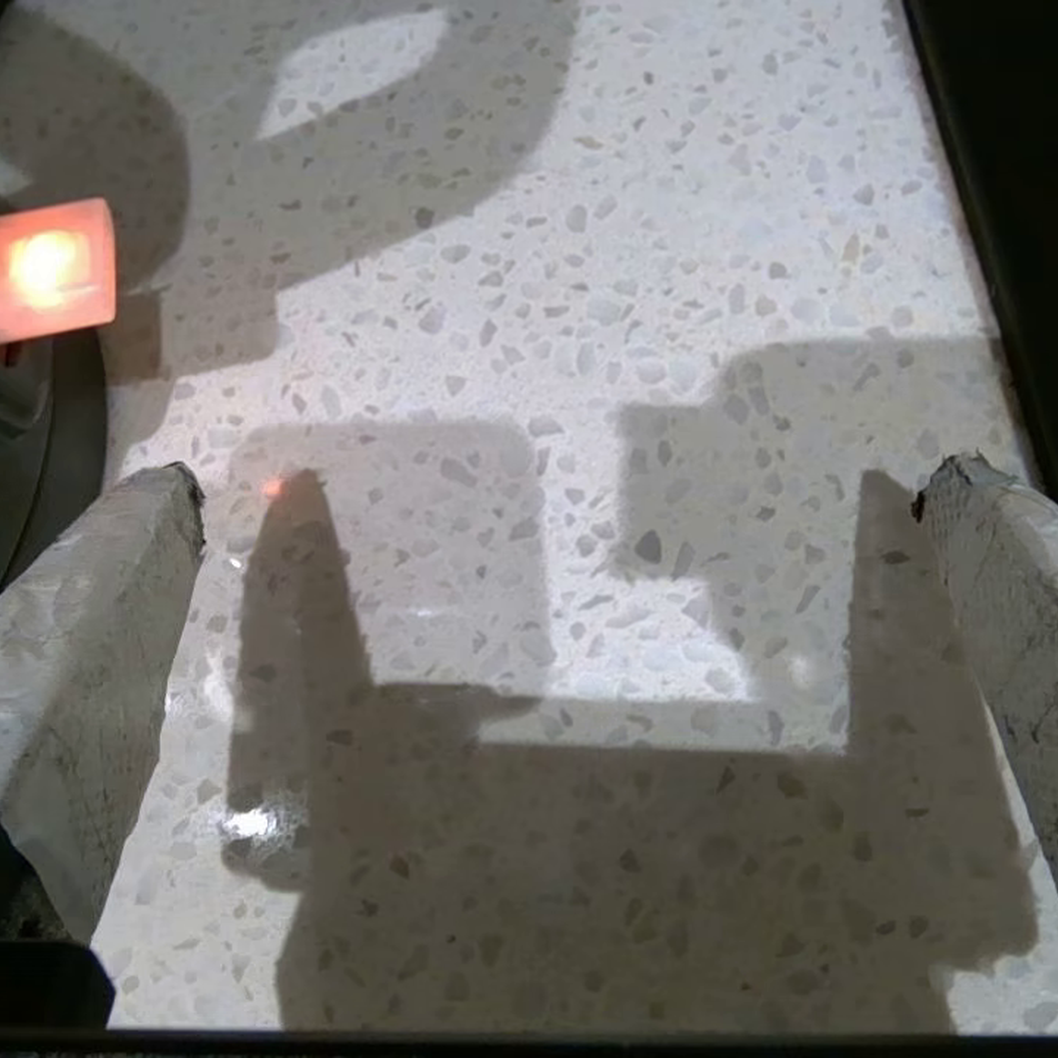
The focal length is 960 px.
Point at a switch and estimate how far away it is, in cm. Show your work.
Pixel: (27, 272)
Edge pixels: (18, 212), (34, 340)
Apparent size = sqrt((34 - 18)**2 + (340 - 212)**2) = 129 px
Actual size ~ 1.7 cm
Distance from the camera = focal length * actual size / apparent size = 960 * 1.7 / 129 = 12.7 cm
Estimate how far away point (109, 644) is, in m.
0.094
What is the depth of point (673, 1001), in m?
0.123
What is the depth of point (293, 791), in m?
0.138
